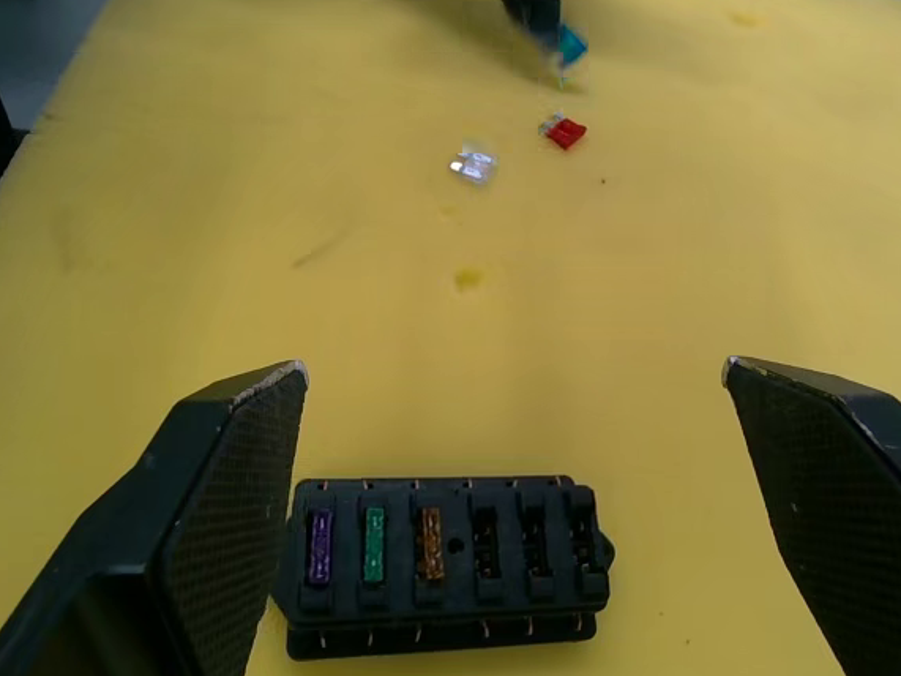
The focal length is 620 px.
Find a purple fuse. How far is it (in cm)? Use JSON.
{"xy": [321, 558], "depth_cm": 16.1}
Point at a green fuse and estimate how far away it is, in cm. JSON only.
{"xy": [376, 515], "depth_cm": 16.8}
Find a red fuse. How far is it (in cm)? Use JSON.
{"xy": [562, 131], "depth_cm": 30.0}
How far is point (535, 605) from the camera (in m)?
0.169
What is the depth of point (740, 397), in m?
0.100
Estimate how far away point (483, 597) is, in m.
0.164
